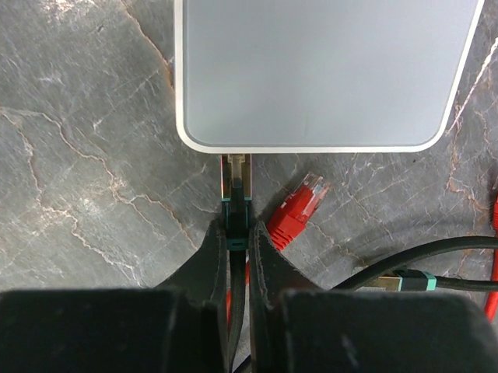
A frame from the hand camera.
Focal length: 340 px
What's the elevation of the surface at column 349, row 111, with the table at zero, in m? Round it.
Relative to the table, the height of the surface at column 349, row 111 is 0.02 m.
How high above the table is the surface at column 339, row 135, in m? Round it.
Measured up from the table, the surface at column 339, row 135 is at 0.02 m.
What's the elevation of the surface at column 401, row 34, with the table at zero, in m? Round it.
Measured up from the table, the surface at column 401, row 34 is at 0.02 m.
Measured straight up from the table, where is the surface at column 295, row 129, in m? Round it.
The surface at column 295, row 129 is 0.02 m above the table.
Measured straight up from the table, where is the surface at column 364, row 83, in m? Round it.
The surface at column 364, row 83 is 0.02 m above the table.
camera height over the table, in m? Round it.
The camera is 0.13 m above the table.
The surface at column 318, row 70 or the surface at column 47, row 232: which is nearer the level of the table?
Of the surface at column 318, row 70 and the surface at column 47, row 232, the surface at column 47, row 232 is lower.
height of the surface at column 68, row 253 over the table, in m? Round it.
The surface at column 68, row 253 is 0.00 m above the table.
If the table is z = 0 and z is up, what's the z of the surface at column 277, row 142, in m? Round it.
Relative to the table, the height of the surface at column 277, row 142 is 0.02 m.
